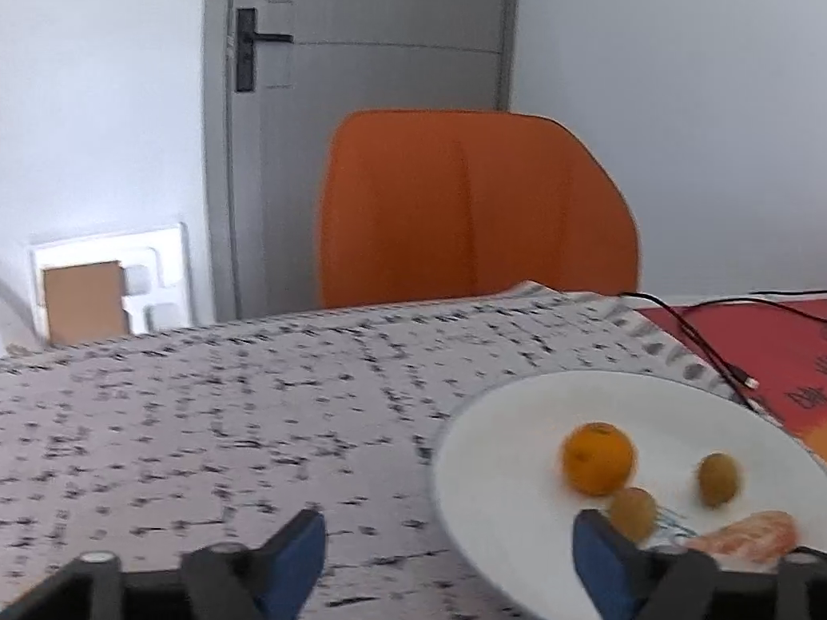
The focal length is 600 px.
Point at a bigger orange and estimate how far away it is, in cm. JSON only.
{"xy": [598, 458], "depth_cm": 28.1}
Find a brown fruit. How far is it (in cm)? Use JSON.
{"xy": [717, 472], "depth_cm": 28.0}
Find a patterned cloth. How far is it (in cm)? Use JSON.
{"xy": [158, 447], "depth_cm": 30.5}
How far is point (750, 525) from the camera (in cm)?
24.8
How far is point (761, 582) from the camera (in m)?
0.085
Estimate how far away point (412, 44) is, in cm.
145.1
